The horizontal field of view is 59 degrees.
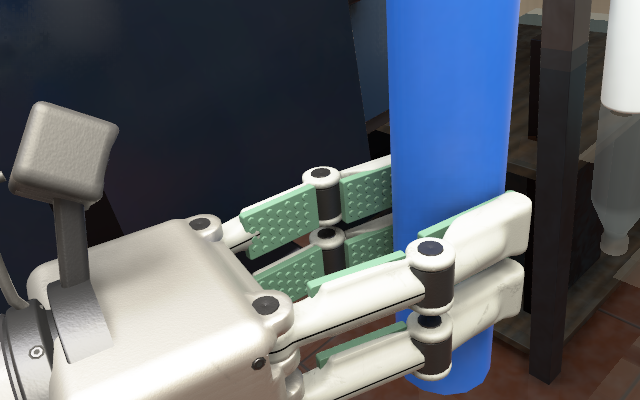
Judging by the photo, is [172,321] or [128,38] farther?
[128,38]

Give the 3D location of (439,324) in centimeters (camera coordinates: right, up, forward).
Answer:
(4.1, -4.2, 19.2)

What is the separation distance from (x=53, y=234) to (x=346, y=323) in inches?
13.03

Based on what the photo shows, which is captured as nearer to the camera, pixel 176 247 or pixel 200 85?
pixel 176 247

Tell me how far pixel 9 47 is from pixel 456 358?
1.100ft

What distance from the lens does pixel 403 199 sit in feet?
0.700

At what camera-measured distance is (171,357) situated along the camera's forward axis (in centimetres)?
14.5

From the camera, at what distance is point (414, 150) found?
0.653ft

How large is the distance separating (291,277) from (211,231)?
49 millimetres

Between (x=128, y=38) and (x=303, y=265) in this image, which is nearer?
(x=303, y=265)

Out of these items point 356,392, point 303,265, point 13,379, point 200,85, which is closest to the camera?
point 13,379

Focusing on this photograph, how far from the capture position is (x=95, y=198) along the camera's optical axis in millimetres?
157

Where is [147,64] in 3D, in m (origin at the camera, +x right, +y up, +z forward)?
(-0.132, 0.104, 0.431)

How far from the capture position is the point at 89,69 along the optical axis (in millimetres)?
405

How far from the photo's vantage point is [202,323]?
15.5 centimetres

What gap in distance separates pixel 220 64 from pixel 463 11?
33.3 centimetres

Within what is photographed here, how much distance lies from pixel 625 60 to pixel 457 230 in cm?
53.9

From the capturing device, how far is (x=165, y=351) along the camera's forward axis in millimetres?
147

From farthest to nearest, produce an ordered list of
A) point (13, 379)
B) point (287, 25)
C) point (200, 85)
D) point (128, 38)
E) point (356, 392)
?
point (287, 25)
point (200, 85)
point (128, 38)
point (356, 392)
point (13, 379)

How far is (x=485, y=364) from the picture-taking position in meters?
0.253

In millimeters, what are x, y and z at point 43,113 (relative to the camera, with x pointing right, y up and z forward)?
(-75, 23, 153)

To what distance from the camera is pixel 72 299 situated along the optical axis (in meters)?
0.158

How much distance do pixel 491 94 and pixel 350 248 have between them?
9.1 centimetres
